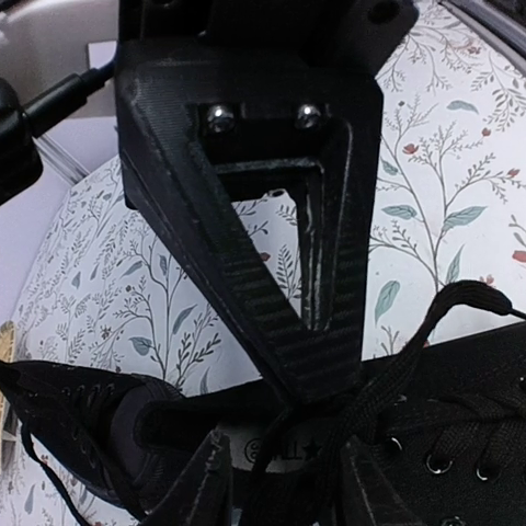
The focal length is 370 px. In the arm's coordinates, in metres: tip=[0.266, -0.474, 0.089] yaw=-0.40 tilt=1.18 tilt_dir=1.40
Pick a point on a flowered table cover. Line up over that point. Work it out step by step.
Flowered table cover: pixel (494, 196)
Spot straight below the gripper: (369, 468)
Offset right in the image ≈ 0.099 m
Offset up in the image ≈ 0.131 m
Image right, in the arm's axes = (cos(yaw), sin(yaw)) = (cos(-0.40), sin(-0.40)) = (0.921, -0.389)
Image up, in the arm's axes = (-sin(yaw), cos(yaw)) = (0.389, 0.921)
Move = offset right * image right + offset up * image up = 0.099 * (0.921, -0.389) + 0.131 * (0.389, 0.921) = (0.142, 0.082) m
Goal = tip + move = (0.266, -0.474) + (0.142, 0.082) = (0.408, -0.392) m
Distance to move = sqrt(0.142^2 + 0.082^2) = 0.164 m
Lined up before the move (within 0.02 m)? 0.164 >= 0.02, so no
